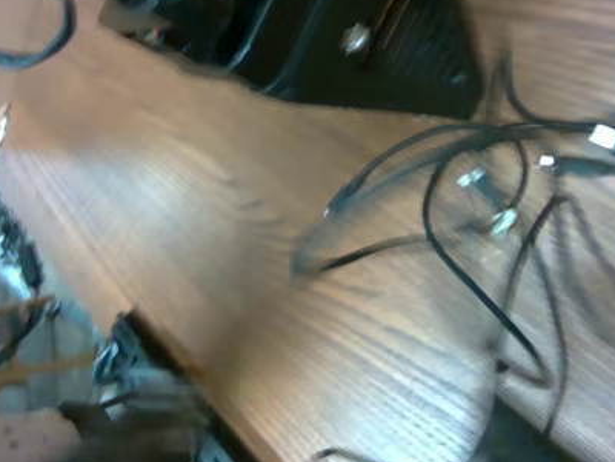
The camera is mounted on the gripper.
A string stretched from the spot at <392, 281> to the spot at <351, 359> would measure 7.5cm.
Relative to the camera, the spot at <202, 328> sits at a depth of 50.7cm.
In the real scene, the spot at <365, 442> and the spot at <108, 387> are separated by 31.0cm, point to point.
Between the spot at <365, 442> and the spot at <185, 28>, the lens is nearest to the spot at <185, 28>.
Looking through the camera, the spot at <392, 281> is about 38.1cm away.
